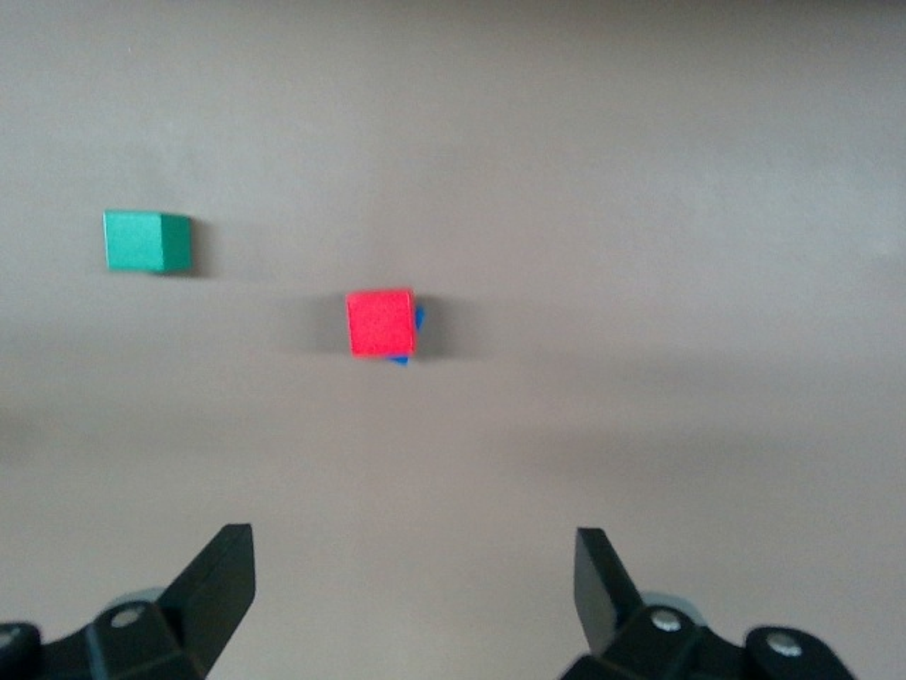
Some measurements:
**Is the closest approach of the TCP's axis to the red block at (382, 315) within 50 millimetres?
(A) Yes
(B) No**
B

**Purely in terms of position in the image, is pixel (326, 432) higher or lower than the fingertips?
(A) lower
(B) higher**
B

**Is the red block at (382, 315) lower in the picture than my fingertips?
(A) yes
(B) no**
B

